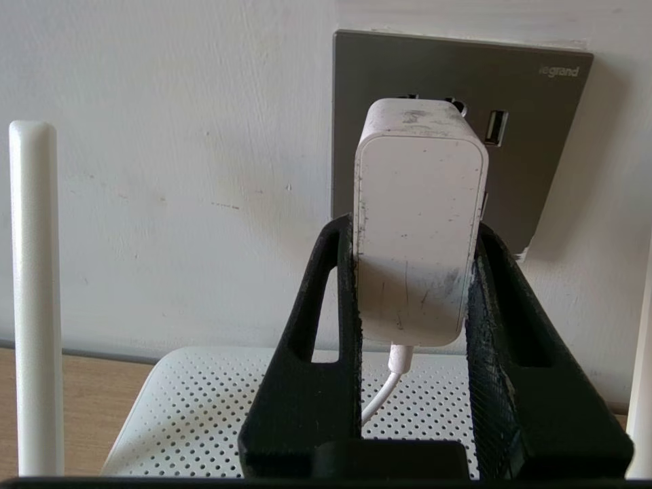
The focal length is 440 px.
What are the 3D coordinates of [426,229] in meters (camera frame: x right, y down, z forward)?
(0.024, -0.003, 0.105)

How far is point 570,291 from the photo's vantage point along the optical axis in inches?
8.18

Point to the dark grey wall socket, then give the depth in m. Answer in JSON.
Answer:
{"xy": [531, 156], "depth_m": 0.170}

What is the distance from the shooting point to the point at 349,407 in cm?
7.4

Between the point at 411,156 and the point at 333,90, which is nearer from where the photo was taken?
the point at 411,156

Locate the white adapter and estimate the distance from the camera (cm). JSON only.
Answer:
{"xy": [418, 217], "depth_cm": 10.4}

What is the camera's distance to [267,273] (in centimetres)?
24.0

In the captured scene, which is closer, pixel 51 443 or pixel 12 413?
pixel 51 443

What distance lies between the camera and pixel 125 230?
0.243m

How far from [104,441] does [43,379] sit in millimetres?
86

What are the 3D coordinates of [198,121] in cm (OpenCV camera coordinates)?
(-5.5, -5.4, 19.9)

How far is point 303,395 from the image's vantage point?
0.076 meters

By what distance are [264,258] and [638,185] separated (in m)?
0.177

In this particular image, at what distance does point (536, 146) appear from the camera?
0.167 metres

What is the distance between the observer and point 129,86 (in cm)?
19.7

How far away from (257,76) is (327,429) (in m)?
0.151

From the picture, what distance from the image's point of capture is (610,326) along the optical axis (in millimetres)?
214

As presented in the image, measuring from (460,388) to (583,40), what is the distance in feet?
0.556
